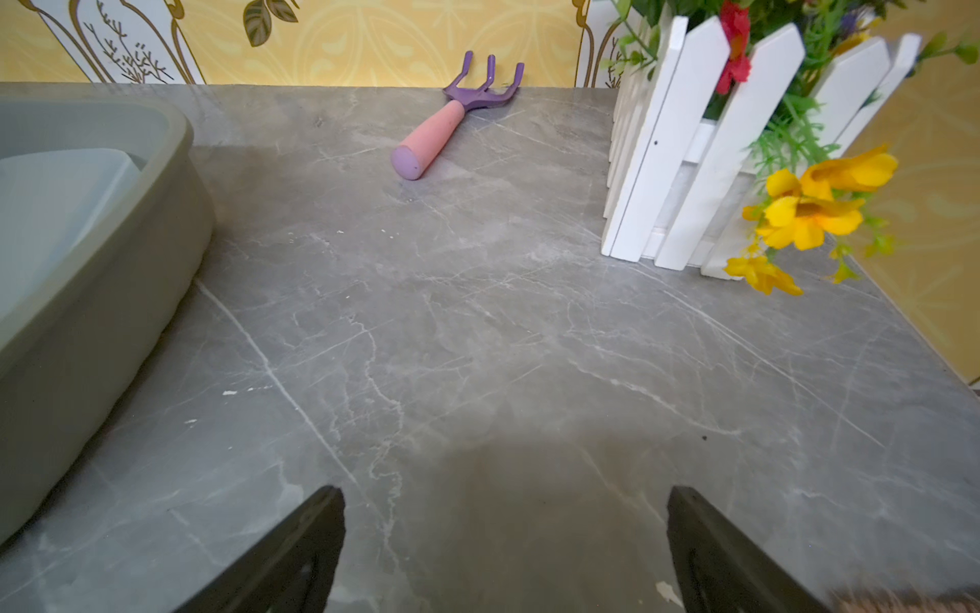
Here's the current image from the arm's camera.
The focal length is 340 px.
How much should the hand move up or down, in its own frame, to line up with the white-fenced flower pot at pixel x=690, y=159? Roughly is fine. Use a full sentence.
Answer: For the arm to point straight at the white-fenced flower pot at pixel x=690, y=159, its up/down shift in the tool frame is 7 cm up.
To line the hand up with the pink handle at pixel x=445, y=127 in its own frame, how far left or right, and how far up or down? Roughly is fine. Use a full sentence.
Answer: To center the pink handle at pixel x=445, y=127 on the tool axis, the gripper moves 5 cm left and 8 cm up.
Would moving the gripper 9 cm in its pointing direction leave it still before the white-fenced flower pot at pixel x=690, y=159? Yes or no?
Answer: Yes
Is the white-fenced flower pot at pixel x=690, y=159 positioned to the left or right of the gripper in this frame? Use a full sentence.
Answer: Relative to the end effector, the white-fenced flower pot at pixel x=690, y=159 falls on the right.
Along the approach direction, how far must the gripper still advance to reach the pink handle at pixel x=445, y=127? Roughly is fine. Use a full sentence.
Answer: To be level with the pink handle at pixel x=445, y=127, the gripper must still advance 28 cm.
